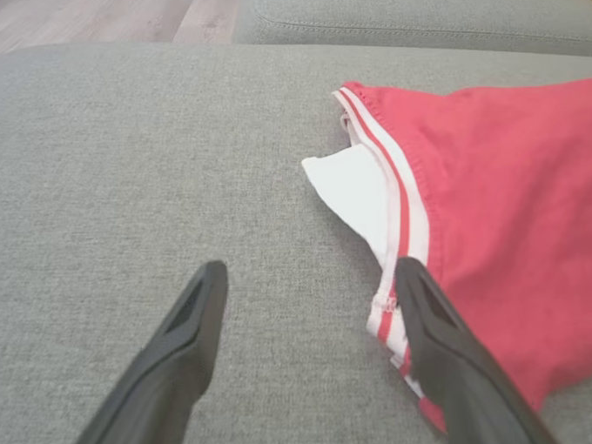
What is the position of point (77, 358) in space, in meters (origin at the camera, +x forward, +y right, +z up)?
(0.153, -0.079, -0.049)

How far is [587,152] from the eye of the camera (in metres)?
0.174

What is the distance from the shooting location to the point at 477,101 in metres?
0.207

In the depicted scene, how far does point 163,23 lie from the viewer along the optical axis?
4.732 feet

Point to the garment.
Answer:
(588, 198)

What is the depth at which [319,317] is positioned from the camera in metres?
0.164

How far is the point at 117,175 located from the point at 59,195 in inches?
1.15

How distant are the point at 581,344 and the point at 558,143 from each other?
0.084 meters

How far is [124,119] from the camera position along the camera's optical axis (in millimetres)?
266

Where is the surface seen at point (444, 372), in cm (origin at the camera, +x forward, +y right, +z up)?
(7.7, 2.7, -2.8)

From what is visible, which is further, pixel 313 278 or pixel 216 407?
pixel 313 278

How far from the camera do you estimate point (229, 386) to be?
147 mm

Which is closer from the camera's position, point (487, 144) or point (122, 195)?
point (487, 144)

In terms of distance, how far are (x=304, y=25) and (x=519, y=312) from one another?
1.588ft

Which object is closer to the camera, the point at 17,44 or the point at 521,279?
the point at 521,279

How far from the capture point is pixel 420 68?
0.334 metres

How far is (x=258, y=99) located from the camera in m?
0.284

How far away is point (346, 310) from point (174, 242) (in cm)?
8.2
